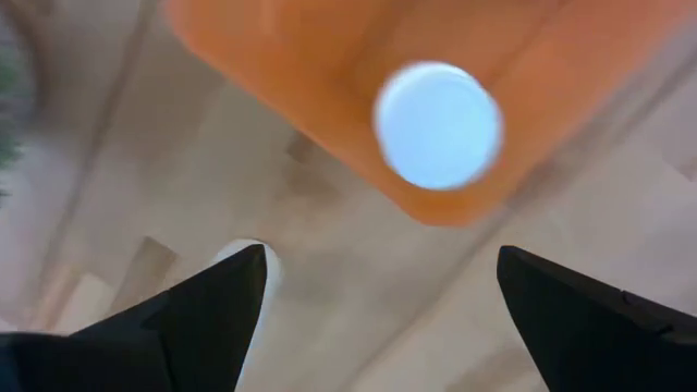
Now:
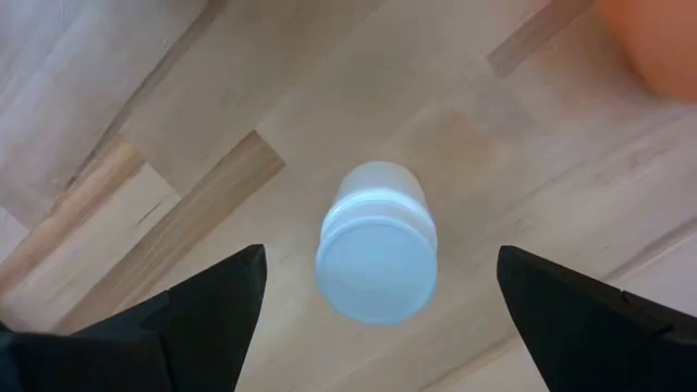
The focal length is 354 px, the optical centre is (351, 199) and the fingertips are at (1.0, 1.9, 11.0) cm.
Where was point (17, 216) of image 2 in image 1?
[12, 323]
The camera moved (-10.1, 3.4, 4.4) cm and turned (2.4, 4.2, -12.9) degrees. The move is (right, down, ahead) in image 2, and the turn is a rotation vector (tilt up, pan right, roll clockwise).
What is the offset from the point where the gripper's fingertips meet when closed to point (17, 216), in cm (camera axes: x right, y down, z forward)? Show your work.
Match in image 1: (12, 323)
Lens distortion: small
With the camera's turn undone = (12, 323) rotated by (-2.4, -4.2, 12.9) degrees = (-70, 261)
Disparity in x = -70 − 17 = -87 px
Pixels from centre = -70 − 351 = -421 px
Depth = (focal length × move right − pixels from centre × move ahead) ÷ disparity = (354 × (-10.1) − (-421) × 4.4) ÷ (-87) = (-3575.4 − (-1852.4)) ÷ (-87) = -1723 ÷ (-87) = 19.8 cm
Right of the camera ≈ -18.9 cm
Down from the camera ≈ 0.9 cm
From the fingertips = (right, down, depth) − fingertips = (-18.9, 0.9, 19.8) − (1.0, 1.9, 11.0) = (-19.9, -1.0, 8.8) cm
Would the fingertips close on that exact spot? no
